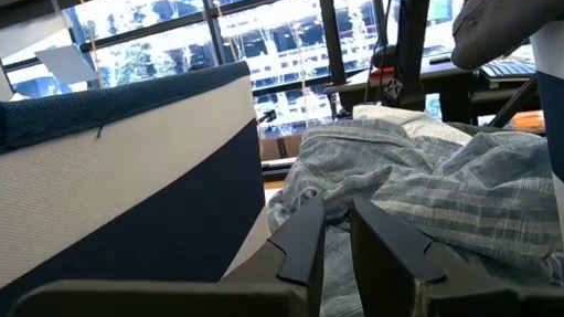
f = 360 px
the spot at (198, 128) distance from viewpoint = 150 millimetres.
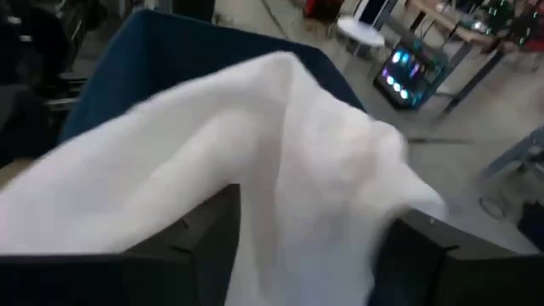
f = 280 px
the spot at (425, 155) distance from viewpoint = 2299 millimetres.
